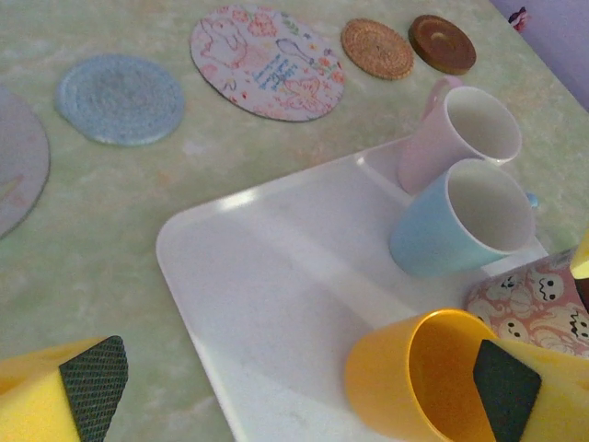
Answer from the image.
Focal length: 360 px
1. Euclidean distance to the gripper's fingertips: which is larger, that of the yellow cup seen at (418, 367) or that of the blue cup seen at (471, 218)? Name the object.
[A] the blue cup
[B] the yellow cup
[A] the blue cup
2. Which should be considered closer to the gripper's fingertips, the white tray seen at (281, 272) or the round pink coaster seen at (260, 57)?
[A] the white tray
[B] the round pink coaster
[A] the white tray
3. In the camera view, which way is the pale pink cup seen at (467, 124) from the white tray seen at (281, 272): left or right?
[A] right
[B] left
[A] right
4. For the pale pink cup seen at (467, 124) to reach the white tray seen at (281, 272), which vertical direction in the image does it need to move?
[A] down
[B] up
[A] down
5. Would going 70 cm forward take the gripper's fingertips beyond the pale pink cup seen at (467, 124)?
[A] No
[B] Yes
[B] Yes
